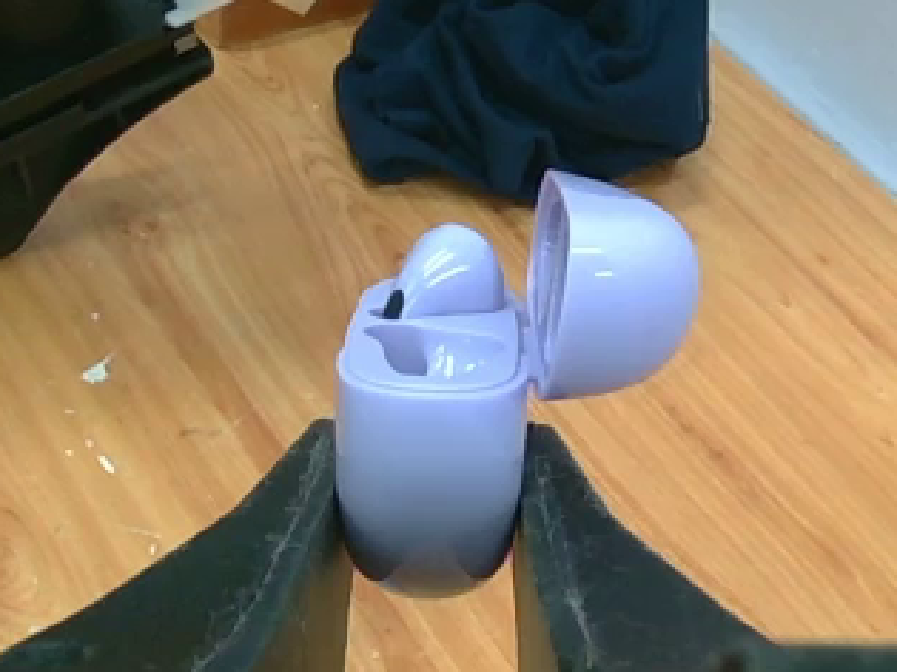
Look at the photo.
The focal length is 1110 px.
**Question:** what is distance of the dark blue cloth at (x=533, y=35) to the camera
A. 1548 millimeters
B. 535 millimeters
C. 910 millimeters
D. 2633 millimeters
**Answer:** B

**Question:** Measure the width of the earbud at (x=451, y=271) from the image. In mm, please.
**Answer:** 12 millimeters

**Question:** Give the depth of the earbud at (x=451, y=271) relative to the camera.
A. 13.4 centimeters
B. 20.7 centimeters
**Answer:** A

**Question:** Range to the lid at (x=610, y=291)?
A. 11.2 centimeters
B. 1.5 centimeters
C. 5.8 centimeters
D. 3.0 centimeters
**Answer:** A

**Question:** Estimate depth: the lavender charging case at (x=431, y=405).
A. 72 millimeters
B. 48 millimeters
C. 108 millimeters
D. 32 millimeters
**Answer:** C

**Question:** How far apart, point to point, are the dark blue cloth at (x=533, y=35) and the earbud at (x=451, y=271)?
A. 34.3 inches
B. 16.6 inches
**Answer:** B

